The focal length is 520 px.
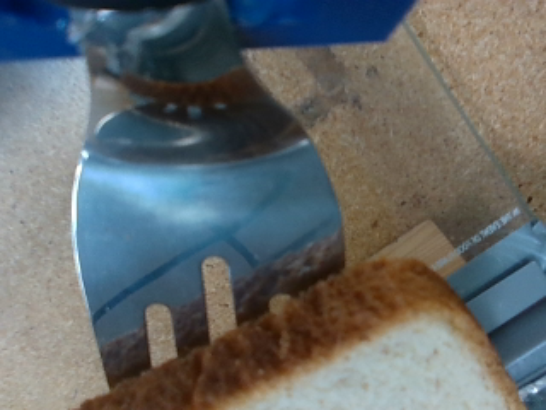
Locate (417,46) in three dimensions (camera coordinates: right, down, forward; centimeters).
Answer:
(5.2, -5.9, 20.0)

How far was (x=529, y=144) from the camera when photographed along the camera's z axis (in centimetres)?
22.1

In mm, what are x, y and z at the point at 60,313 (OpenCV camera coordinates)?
(-98, 49, 234)

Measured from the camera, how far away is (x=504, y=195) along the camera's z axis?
22.9 cm

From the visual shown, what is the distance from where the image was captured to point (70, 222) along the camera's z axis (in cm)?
21.7

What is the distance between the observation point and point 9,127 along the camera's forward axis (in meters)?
0.199

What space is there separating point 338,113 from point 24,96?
0.119 m

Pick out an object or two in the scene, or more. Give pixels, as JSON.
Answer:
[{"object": "metal slotted spatula", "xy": [205, 222]}, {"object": "toast", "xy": [323, 351]}]

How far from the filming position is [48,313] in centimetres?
23.3

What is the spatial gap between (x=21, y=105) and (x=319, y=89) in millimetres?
113

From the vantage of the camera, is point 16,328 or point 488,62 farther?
point 16,328

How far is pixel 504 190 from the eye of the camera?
0.748 ft

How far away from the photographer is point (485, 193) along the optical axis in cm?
22.8

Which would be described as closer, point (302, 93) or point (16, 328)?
point (302, 93)

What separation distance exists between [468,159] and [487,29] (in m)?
0.052

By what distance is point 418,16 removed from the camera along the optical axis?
0.196m

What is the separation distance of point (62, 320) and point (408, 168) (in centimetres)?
16.7

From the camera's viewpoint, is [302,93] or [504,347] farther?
[302,93]
